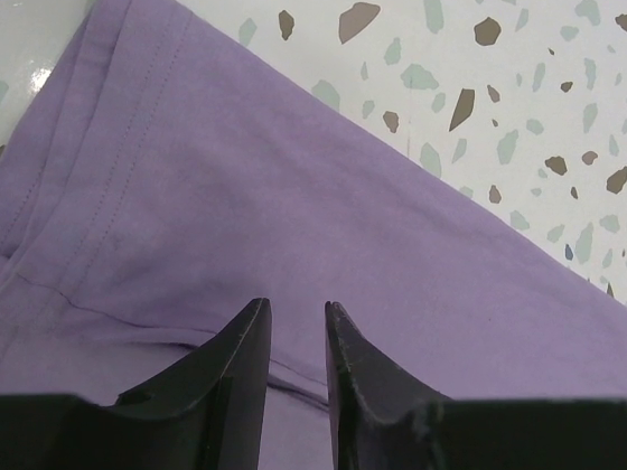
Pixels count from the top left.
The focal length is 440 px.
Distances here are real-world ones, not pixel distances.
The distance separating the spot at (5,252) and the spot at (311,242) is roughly 12.3cm.
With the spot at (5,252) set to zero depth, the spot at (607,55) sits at 10.7cm.
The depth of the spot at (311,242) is 20.7cm.
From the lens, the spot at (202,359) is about 9.3cm away.
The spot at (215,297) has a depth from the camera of 19.1cm.
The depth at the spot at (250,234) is 19.7cm.
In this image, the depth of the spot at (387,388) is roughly 7.6cm.
